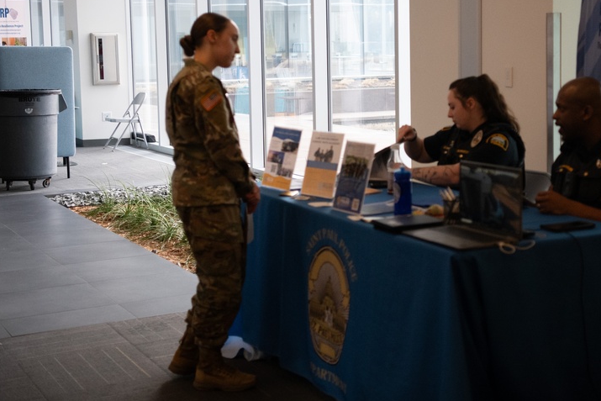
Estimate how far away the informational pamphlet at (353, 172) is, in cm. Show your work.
Edges: (361, 142), (345, 212)
Physical span ≈ 28.2 cm
Apparent span = sqrt((361 - 345)^2 + (212 - 142)^2) = 72 px
Focal length ≈ 870 px
Distance = focal length * physical span / apparent span = 870 * 28.2 / 72 = 340.8 cm
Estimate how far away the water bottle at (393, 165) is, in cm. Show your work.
Edges: (398, 143), (388, 193)
Physical span ≈ 23.1 cm
Apparent span = sqrt((398 - 388)^2 + (193 - 143)^2) = 51 px
Distance = focal length * physical span / apparent span = 870 * 23.1 / 51 = 394.1 cm
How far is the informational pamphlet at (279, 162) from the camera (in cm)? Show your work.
Edges: (288, 127), (275, 188)
Physical span ≈ 27.4 cm
Apparent span = sqrt((288 - 275)^2 + (188 - 127)^2) = 62 px
Distance = focal length * physical span / apparent span = 870 * 27.4 / 62 = 384.5 cm
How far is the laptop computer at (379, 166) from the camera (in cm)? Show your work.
Edges: (384, 148), (379, 188)
Physical span ≈ 18.8 cm
Apparent span = sqrt((384 - 379)^2 + (188 - 148)^2) = 40 px
Distance = focal length * physical span / apparent span = 870 * 18.8 / 40 = 408.9 cm
